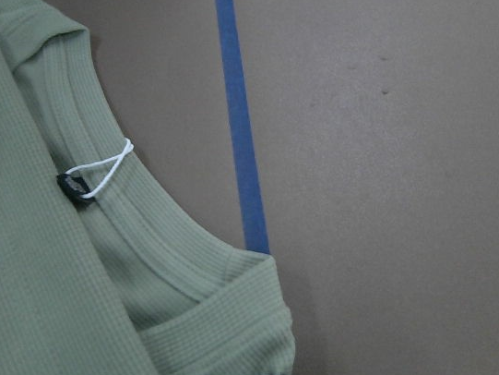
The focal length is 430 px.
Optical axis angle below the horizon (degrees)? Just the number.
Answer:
67
